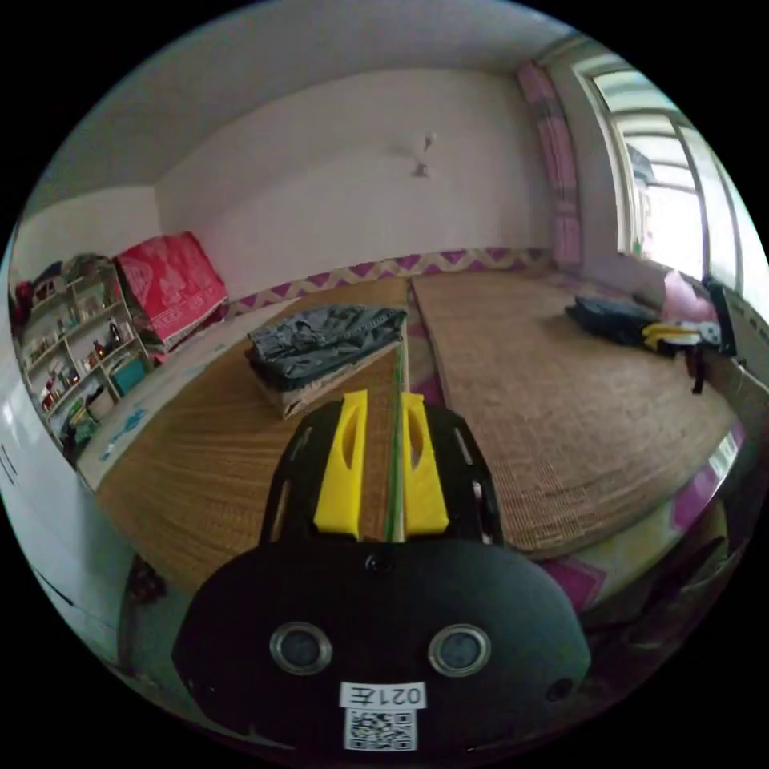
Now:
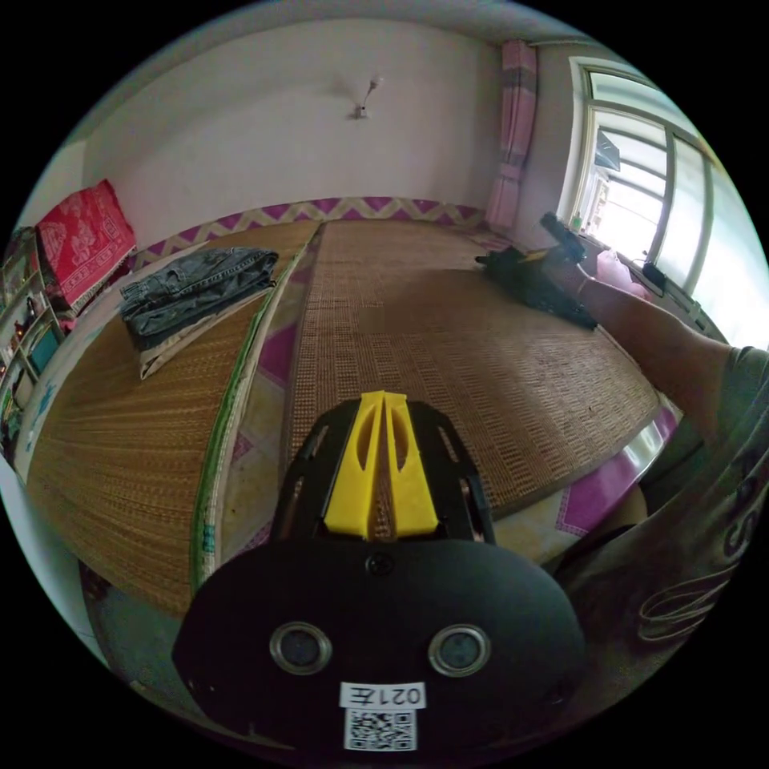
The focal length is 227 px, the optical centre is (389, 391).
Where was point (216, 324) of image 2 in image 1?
[355, 373]
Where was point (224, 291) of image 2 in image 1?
[362, 344]
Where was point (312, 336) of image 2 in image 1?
[457, 386]
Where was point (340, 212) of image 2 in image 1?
[420, 268]
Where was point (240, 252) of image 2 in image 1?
[370, 309]
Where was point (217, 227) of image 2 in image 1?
[307, 284]
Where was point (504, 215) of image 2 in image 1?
[571, 252]
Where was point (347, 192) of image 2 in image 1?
[424, 248]
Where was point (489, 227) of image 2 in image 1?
[558, 266]
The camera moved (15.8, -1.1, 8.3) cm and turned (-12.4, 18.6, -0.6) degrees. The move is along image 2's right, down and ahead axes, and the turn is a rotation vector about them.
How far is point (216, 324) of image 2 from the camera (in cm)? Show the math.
Same point in image 1: (355, 373)
Lens distortion: too large to triangulate
Depth: about 48.8 cm
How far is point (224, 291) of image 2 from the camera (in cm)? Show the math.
Same point in image 1: (362, 344)
Lens distortion: too large to triangulate
Depth: about 47.5 cm
